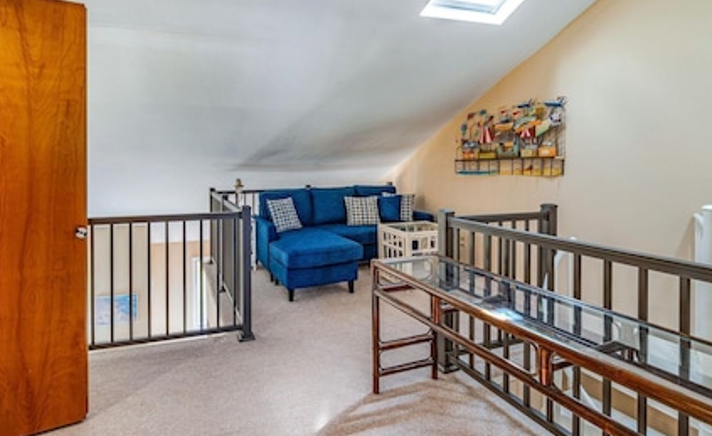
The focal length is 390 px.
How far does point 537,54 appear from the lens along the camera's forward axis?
4.16m

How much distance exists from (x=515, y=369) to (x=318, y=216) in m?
3.70

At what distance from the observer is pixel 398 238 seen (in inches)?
180

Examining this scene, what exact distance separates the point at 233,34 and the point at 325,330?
97.5 inches

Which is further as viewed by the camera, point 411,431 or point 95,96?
point 95,96

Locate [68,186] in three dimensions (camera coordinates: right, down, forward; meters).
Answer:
(-1.42, -0.16, 1.71)

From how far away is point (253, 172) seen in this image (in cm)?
532

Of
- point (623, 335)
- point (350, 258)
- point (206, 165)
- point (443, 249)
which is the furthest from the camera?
point (206, 165)

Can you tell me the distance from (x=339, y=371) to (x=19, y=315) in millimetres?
1812

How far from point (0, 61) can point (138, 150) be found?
2703 mm

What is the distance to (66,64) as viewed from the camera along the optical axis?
1.66 meters

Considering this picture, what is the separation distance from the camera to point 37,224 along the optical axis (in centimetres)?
165

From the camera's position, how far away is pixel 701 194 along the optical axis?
317cm

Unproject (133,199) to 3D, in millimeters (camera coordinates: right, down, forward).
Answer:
(-2935, -244, 4721)

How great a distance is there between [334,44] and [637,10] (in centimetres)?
233

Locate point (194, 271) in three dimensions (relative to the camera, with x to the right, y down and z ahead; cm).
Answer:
(-236, 76, 536)

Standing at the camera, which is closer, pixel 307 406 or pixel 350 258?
pixel 307 406

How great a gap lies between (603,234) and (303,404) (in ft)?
9.63

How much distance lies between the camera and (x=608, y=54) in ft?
11.8

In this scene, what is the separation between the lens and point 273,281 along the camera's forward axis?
437 centimetres

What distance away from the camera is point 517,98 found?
4.37 m

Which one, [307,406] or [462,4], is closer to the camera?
[307,406]

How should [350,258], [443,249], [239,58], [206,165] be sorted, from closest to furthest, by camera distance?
[443,249] < [239,58] < [350,258] < [206,165]
